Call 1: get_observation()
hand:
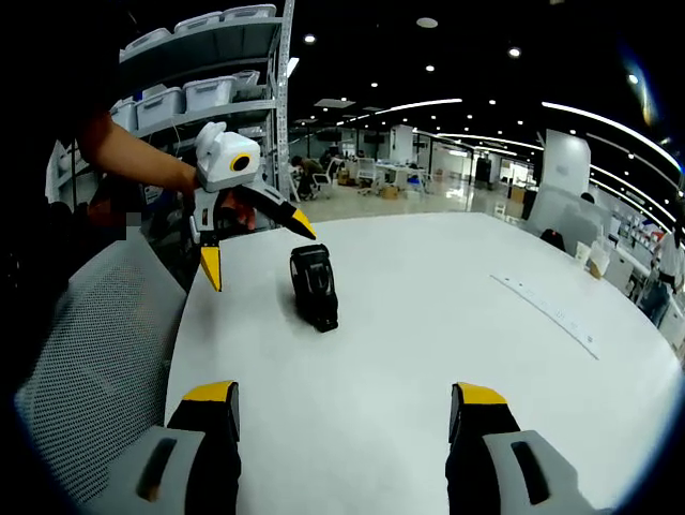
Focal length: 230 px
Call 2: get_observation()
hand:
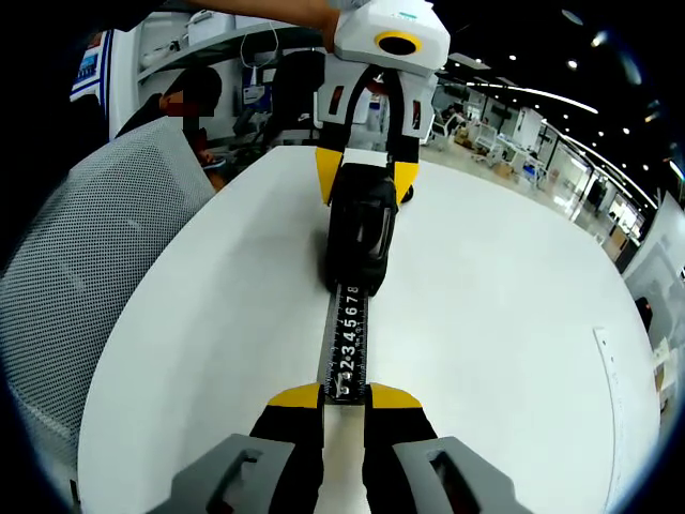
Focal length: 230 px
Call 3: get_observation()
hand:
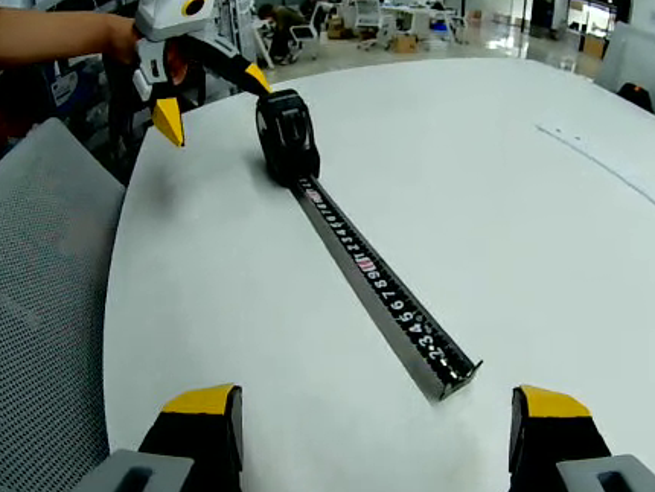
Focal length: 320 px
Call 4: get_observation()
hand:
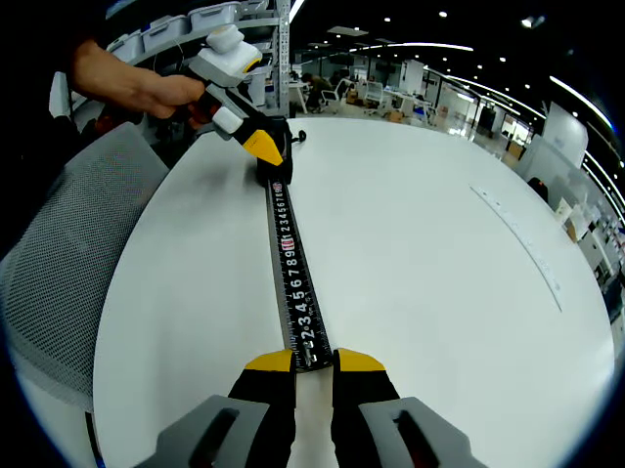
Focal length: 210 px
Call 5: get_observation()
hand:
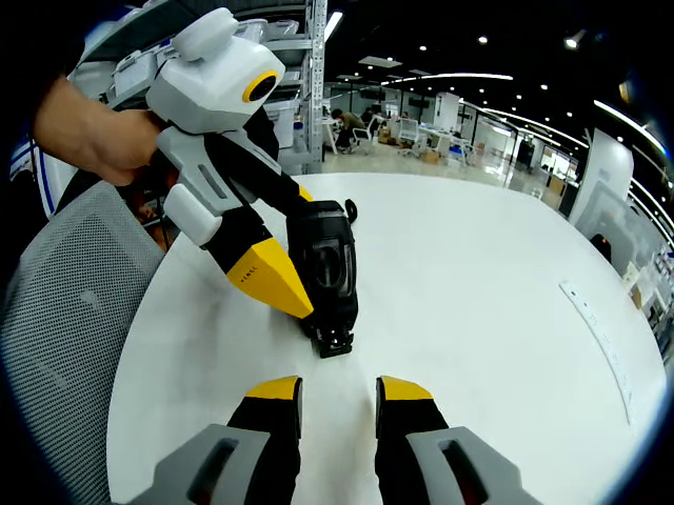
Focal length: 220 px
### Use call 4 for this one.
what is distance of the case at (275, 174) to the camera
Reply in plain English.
Roughly 25.3 cm from the viewpoint.

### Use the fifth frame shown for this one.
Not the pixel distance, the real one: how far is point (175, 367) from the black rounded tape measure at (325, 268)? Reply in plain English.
Approximately 15.3 cm.

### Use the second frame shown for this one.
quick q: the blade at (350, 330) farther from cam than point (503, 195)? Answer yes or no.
no

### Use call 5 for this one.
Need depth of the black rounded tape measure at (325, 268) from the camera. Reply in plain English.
Around 13.9 cm.

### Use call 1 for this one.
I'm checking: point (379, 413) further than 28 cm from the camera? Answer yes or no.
no

